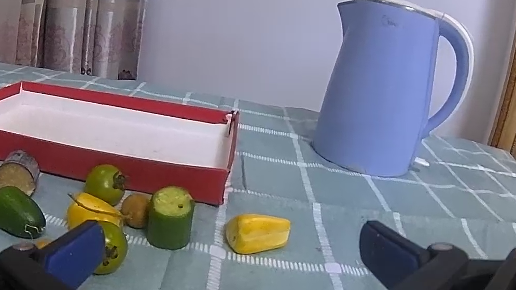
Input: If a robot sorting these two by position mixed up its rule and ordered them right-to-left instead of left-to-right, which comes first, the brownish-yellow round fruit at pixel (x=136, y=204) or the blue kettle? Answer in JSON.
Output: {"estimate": "the blue kettle"}
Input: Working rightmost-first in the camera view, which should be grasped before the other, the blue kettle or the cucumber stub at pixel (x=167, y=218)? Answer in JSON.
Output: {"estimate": "the blue kettle"}
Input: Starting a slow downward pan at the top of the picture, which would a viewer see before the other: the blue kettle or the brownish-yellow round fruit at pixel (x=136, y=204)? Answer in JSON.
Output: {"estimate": "the blue kettle"}
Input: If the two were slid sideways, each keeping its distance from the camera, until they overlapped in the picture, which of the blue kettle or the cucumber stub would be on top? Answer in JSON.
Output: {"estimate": "the cucumber stub"}
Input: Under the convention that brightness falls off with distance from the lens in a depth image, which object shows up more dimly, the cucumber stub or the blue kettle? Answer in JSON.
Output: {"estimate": "the blue kettle"}
